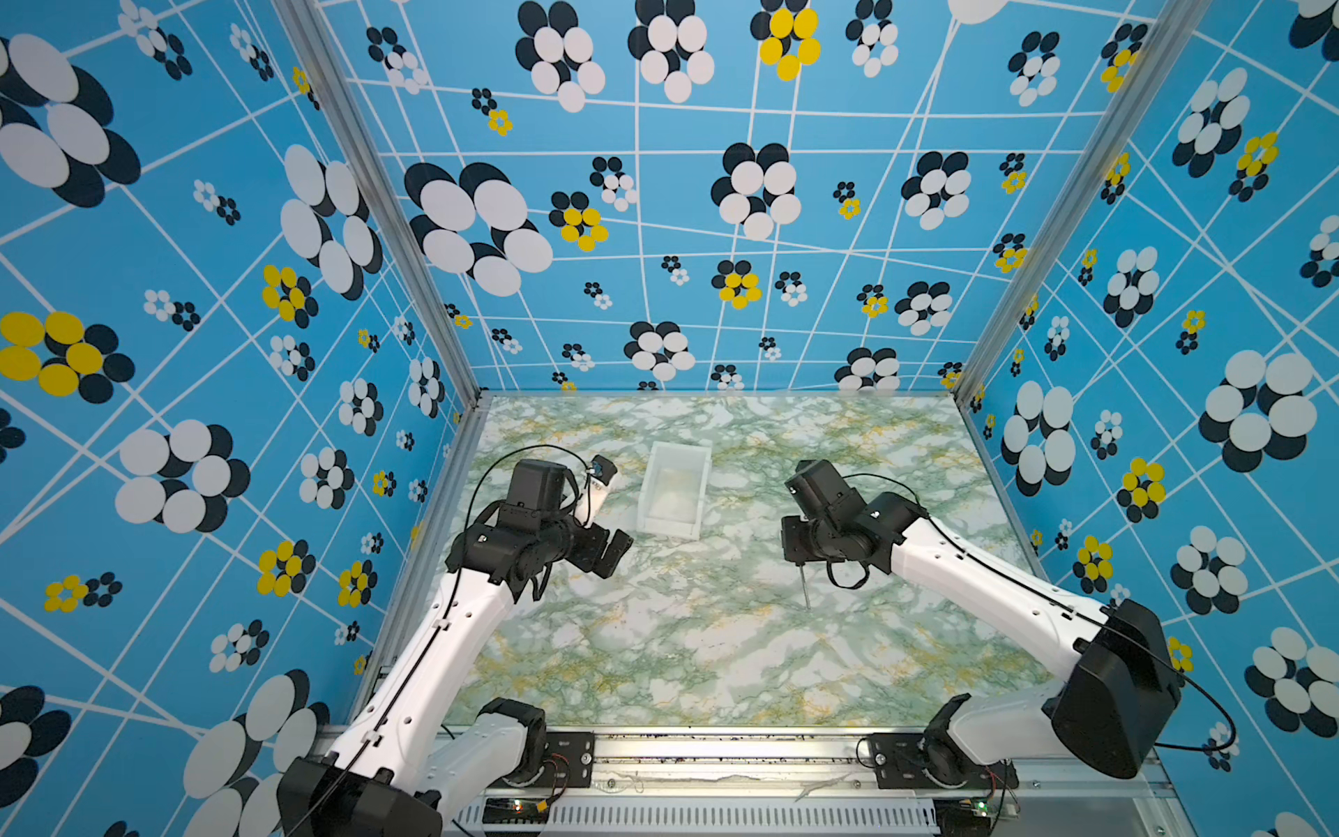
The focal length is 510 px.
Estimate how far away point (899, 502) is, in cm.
58.6
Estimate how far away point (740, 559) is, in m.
0.956
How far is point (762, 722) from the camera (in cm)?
78.6
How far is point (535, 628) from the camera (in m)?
0.878
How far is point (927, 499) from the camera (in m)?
1.039
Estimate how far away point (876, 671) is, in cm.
83.2
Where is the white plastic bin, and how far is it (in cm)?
(678, 472), 107.8 cm
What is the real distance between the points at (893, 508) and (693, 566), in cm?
46.0
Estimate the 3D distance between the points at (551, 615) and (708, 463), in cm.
39.9
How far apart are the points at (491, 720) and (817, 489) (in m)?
0.495
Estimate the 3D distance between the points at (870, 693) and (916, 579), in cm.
36.5
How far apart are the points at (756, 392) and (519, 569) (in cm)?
86.5
